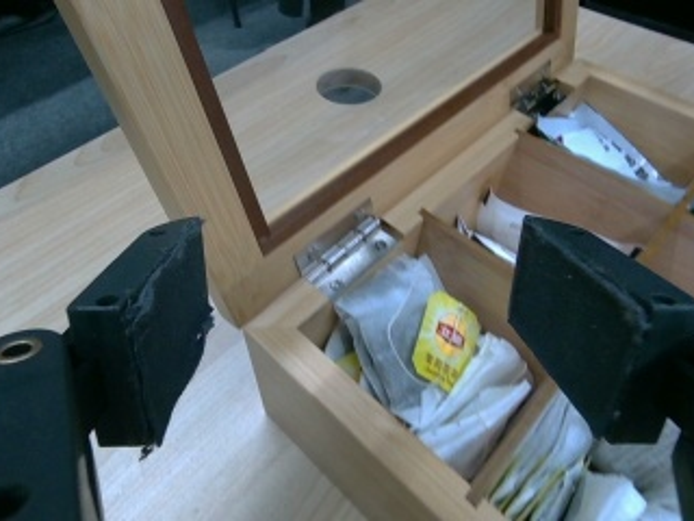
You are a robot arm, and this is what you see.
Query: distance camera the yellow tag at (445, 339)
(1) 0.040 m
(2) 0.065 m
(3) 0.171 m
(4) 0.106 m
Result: 3
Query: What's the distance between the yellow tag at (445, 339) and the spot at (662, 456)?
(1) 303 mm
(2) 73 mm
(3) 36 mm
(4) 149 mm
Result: 2
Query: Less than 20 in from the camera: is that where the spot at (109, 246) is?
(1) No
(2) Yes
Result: 2
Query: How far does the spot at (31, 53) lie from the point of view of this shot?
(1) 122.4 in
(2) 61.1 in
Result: 2
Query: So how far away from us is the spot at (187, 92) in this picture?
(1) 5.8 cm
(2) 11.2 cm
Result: 2
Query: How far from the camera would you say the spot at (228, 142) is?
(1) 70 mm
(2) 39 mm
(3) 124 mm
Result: 3
